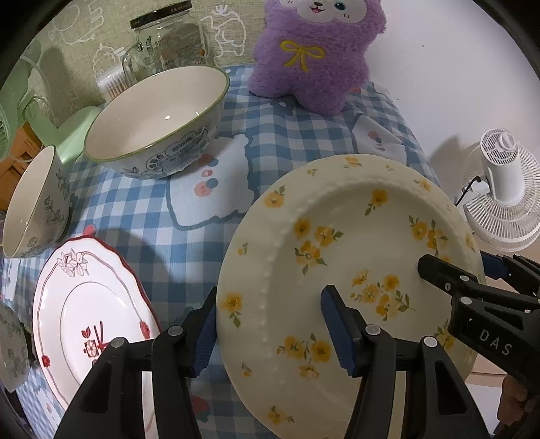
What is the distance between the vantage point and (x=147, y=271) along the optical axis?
0.139m

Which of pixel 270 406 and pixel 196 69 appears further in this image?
pixel 196 69

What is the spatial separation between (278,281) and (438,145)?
57.3 cm

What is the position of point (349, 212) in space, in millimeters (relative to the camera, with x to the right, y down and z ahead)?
(51, -16, 131)

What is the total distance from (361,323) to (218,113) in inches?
5.90

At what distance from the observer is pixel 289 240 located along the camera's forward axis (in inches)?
4.52

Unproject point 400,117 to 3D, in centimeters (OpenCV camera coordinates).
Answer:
(18.0, -16.8, 21.7)

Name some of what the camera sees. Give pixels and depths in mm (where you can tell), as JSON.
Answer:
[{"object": "glass jar", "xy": [165, 37]}, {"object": "green appliance", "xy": [68, 132]}, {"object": "grey patterned dish", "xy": [10, 344]}, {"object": "white fan", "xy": [503, 189]}, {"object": "blue checked tablecloth", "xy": [209, 243], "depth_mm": 148}, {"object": "purple plush toy", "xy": [317, 54]}]

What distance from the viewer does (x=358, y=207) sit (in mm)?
131

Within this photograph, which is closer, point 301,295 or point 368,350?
point 368,350

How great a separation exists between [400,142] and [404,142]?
20 millimetres

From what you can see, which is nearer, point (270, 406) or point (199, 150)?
point (270, 406)

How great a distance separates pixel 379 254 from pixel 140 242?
0.606 ft

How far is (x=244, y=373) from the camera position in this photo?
8.4 cm

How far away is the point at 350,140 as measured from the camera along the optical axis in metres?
0.188

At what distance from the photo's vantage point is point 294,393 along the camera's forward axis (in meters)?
0.085

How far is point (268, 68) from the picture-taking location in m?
0.167

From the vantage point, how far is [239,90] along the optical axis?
0.711 ft
